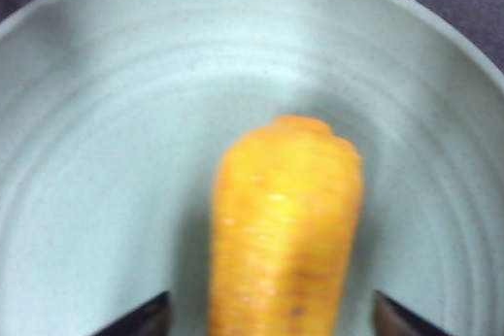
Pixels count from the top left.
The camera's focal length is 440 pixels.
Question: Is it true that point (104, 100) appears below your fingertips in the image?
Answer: no

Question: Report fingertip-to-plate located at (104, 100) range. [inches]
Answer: 3.3 inches

